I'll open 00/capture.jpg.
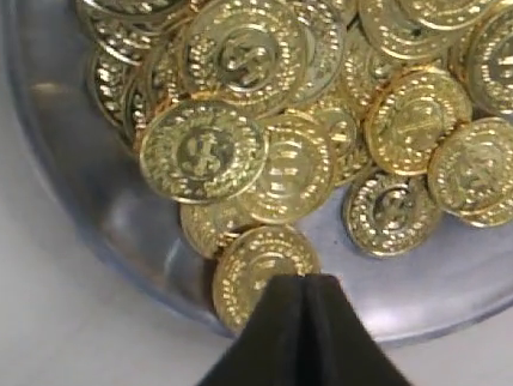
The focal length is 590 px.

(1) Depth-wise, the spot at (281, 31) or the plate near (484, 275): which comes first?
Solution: the spot at (281, 31)
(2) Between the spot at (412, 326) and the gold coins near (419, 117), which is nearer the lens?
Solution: the gold coins near (419, 117)
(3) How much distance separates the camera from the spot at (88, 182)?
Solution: approx. 0.157 m
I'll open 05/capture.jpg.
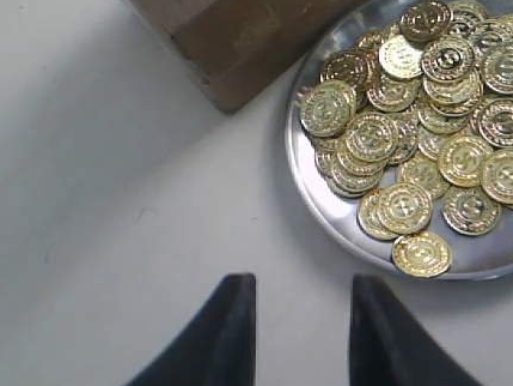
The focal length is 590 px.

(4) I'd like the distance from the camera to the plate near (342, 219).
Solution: approx. 0.363 m
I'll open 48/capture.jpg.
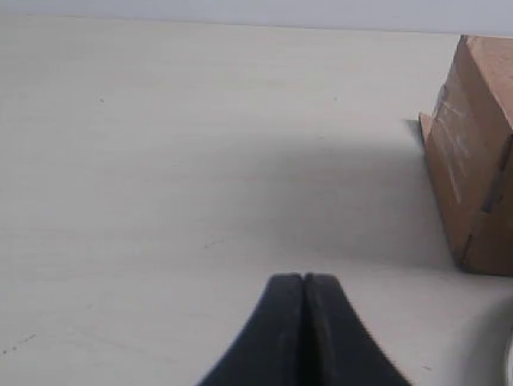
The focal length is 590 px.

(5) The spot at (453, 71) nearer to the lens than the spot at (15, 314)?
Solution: no
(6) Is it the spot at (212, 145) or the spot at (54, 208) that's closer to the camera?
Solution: the spot at (54, 208)
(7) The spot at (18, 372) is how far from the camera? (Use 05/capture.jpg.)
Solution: approx. 0.406 m
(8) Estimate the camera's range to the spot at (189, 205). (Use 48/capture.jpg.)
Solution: approx. 0.407 m
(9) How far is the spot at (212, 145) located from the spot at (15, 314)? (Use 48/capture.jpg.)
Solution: approx. 0.190 m
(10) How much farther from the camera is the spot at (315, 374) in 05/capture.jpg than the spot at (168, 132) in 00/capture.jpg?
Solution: 0.195 m
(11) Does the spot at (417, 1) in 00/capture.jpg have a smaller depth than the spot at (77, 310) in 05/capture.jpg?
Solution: yes
